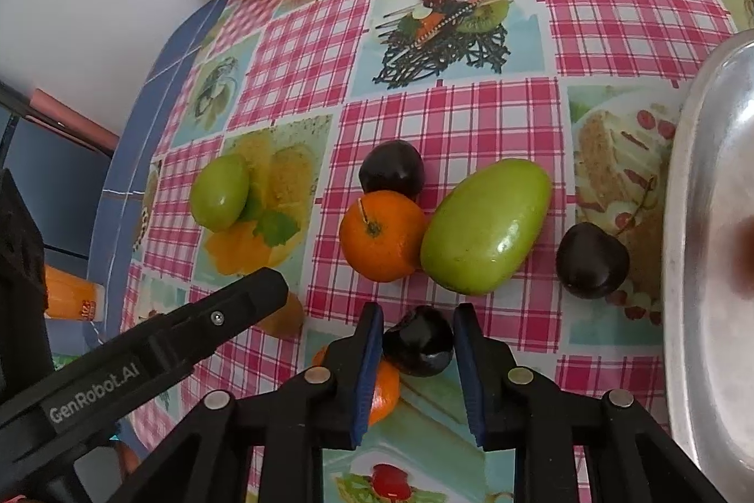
Q: If objects were handed over in order from the top of the image to the bottom, which of the kiwi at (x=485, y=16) or the green mango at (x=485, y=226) would be handed over last?
A: the green mango
Q: For an observer way out past the kiwi and the green mango, facing the camera, which would be the foreground object, the kiwi or the green mango?
A: the kiwi
Q: If I tell someone to run a cable straight from the camera to one object, which needs more cable, the green mango or the kiwi?
A: the kiwi
